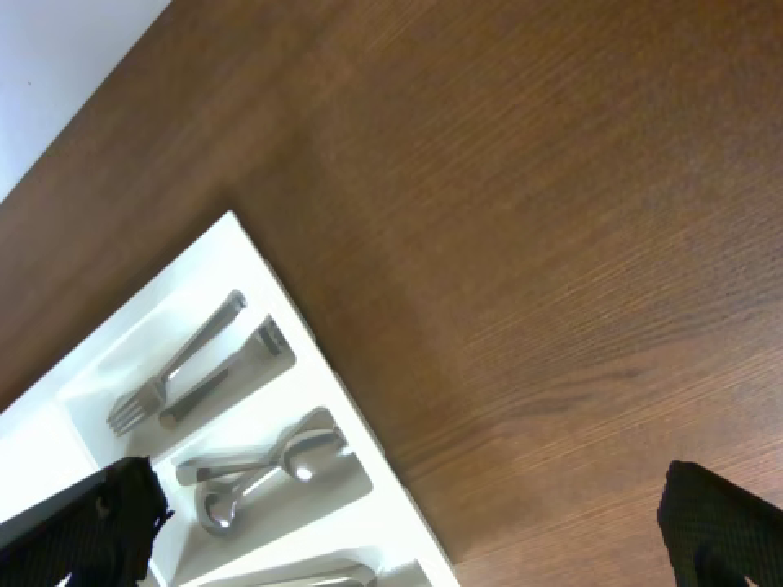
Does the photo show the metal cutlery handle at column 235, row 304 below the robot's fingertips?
No.
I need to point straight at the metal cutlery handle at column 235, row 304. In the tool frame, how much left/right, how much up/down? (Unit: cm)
Left by 14.0 centimeters, then down by 11.6 centimeters.
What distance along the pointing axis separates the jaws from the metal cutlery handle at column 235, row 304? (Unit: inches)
12.3 inches.
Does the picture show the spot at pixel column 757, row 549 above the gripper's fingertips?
No.
